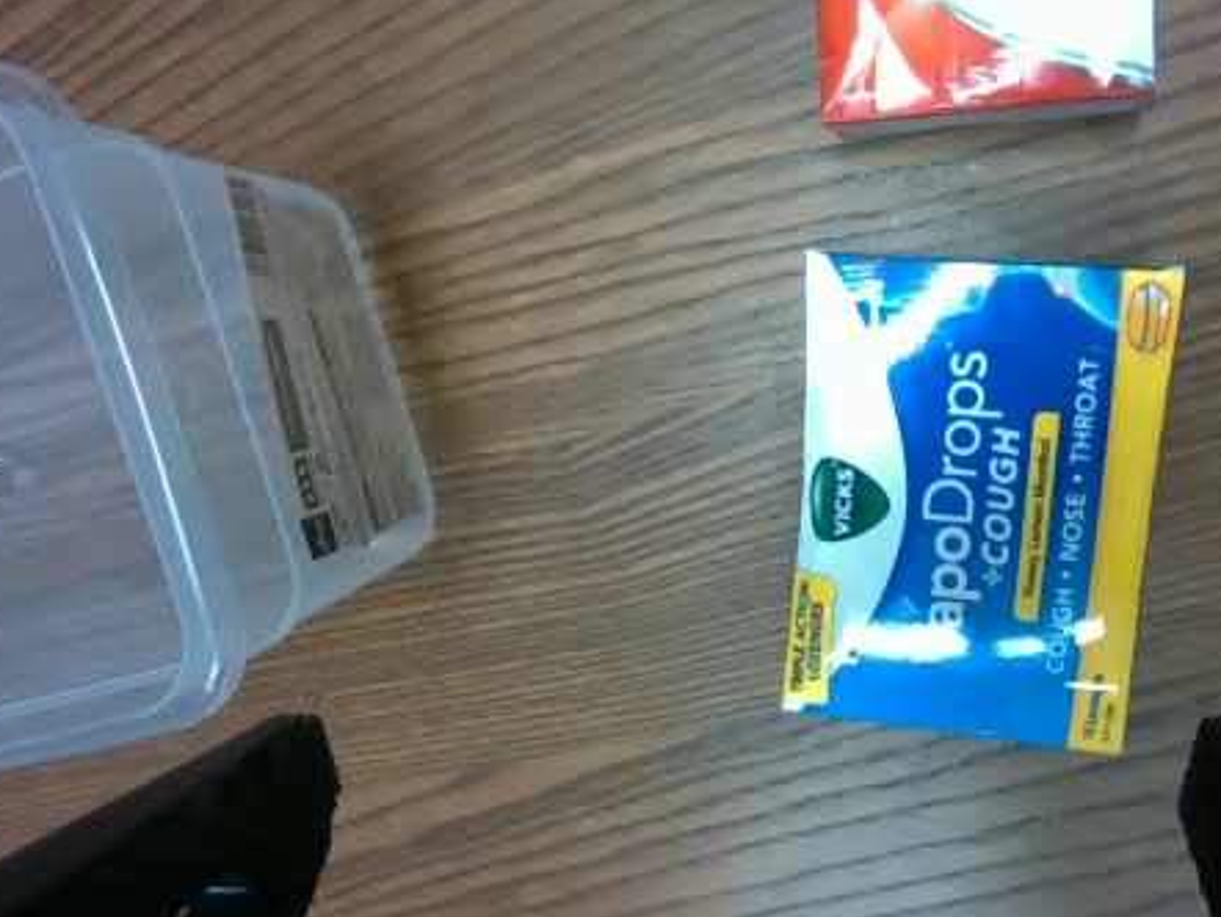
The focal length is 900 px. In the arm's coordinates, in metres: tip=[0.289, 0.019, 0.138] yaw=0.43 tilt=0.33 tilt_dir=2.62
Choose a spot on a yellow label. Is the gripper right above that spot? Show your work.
Yellow label: at (813, 595)
Spot straight below the gripper: (847, 510)
Error right in the picture ≈ -0.009 m
Error up in the picture ≈ -0.021 m
Picture right, in the arm's axes = (cos(yaw), sin(yaw)) = (cos(0.43), sin(0.43)) = (0.909, 0.417)
Picture up, in the arm's axes = (-sin(yaw), cos(yaw)) = (-0.417, 0.909)
Move = error right × picture right + error up × picture up = -0.009 × (0.909, 0.417) + (-0.021) × (-0.417, 0.909) = (0.001, -0.023) m
Goal = tip + move = (0.289, 0.019) + (0.001, -0.023) = (0.290, -0.004) m
Distance to move = √(0.001² + (-0.023)²) = 0.023 m
Lined up (within 0.02 m)? 0.023 ≥ 0.02, so no
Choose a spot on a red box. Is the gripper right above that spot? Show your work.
Red box: at (979, 31)
Spot straight below the gripper: (847, 510)
Error right in the picture ≈ 0.025 m
Error up in the picture ≈ 0.105 m
Picture right, in the arm's axes = (cos(yaw), sin(yaw)) = (cos(0.43), sin(0.43)) = (0.909, 0.417)
Picture up, in the arm's axes = (-sin(yaw), cos(yaw)) = (-0.417, 0.909)
Move = error right × picture right + error up × picture up = 0.025 × (0.909, 0.417) + 0.105 × (-0.417, 0.909) = (-0.021, 0.106) m
Goal = tip + move = (0.289, 0.019) + (-0.021, 0.106) = (0.268, 0.125) m
Distance to move = √((-0.021)² + 0.106²) = 0.108 m
Lined up (within 0.02 m)? 0.108 ≥ 0.02, so no
